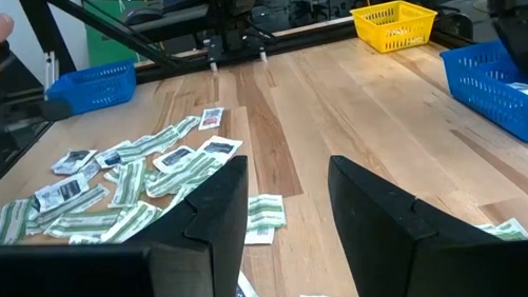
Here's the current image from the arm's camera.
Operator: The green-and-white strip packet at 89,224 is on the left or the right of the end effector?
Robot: left
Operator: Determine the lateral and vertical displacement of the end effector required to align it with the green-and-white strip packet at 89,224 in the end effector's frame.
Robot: 18.6 centimeters left, 17.7 centimeters down
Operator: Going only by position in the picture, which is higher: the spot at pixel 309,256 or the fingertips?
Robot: the fingertips
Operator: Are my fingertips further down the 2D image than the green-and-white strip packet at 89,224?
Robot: no
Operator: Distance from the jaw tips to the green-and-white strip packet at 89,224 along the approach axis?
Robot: about 19.0 centimeters
